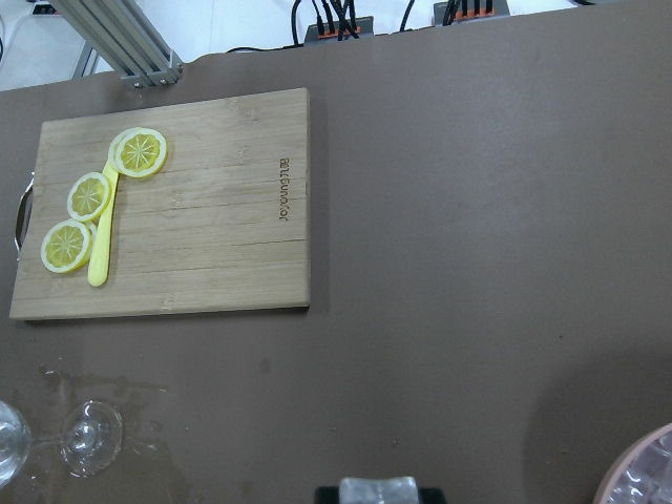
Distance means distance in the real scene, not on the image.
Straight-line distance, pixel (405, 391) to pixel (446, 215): 17.1 cm.
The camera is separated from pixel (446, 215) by 47.6 cm.
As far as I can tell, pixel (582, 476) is 39.2 cm from the camera.
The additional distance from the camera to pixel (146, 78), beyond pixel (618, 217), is 12.5 cm.
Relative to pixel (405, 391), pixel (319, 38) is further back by 21.7 cm.
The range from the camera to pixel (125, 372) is 49.3 cm.
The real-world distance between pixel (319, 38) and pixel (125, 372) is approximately 48.0 cm.
